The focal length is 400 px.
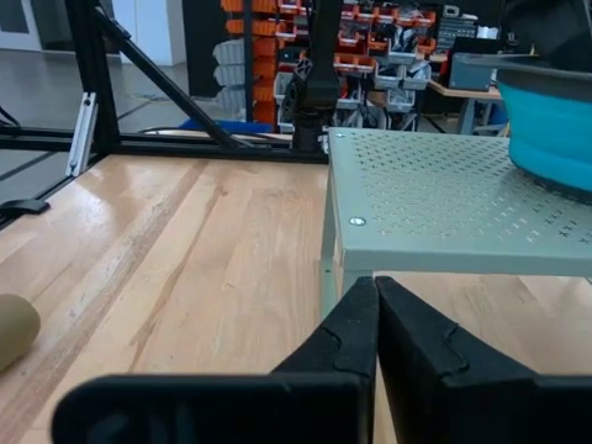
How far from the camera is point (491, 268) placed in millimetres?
193

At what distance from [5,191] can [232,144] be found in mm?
2398

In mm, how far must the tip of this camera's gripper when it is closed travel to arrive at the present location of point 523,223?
155

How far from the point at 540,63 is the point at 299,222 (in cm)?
33.6

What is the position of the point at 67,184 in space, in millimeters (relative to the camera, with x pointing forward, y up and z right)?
(630, 56, -342)

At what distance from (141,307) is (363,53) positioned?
2.197 metres

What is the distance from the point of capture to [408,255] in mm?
191

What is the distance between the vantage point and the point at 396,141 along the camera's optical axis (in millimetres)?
355

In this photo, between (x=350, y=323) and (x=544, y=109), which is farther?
(x=544, y=109)

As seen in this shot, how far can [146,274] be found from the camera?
1.412 feet

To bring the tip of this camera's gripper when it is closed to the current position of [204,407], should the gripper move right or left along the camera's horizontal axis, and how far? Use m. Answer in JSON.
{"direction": "left", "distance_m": 0.029}

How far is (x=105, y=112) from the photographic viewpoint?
728 millimetres

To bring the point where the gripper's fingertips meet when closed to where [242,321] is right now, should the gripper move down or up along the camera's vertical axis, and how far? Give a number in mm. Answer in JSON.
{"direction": "down", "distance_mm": 71}

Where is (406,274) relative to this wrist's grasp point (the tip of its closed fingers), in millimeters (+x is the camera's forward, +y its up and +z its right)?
(330, -39, 103)

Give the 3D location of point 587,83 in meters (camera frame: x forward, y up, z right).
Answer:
(0.202, 0.076, 0.159)

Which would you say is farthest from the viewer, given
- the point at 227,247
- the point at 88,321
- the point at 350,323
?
the point at 227,247

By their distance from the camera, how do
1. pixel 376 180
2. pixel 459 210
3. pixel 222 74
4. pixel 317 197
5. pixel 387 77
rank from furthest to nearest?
pixel 222 74 > pixel 387 77 > pixel 317 197 > pixel 376 180 > pixel 459 210

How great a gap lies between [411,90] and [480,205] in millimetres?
2239

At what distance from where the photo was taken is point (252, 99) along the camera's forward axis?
276.4 centimetres

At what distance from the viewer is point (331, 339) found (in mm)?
68

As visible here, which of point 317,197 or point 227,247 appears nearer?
point 227,247

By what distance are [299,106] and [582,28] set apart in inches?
19.38

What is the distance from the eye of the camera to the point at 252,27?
2598mm

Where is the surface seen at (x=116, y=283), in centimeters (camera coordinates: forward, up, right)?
(41.7, -6.1, -17.9)

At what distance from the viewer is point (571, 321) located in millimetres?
368

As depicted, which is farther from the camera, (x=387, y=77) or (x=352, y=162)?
(x=387, y=77)

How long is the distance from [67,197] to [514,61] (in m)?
0.581
